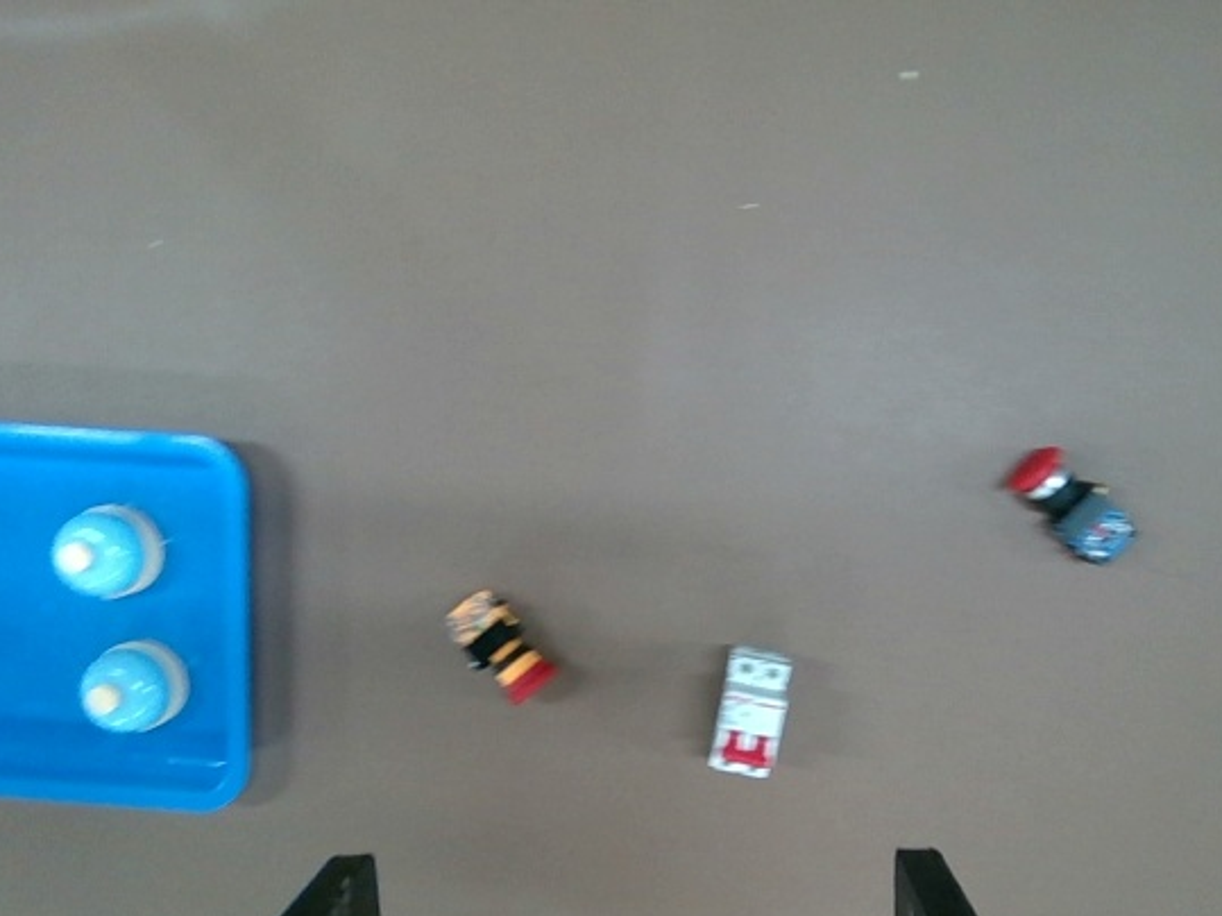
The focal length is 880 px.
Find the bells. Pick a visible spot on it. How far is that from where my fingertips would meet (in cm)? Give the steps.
Where the fingertips would meet: at (636, 867), depth ≈ 16.4 cm
Bells: at (105, 552), depth ≈ 58.2 cm
Ahead = object depth - fingertip depth = 58.2 - 16.4 = 41.8 cm
Right of the fingertips ≈ -38.4 cm
Down from the fingertips ≈ -5.7 cm
Distance = sqrt(ahead^2 + right^2 + down^2) = sqrt(41.8^2 + (-38.4)^2 + (-5.7)^2) = 57.0 cm
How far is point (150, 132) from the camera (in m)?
0.584
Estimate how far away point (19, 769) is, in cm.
62.5
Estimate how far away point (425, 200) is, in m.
0.577
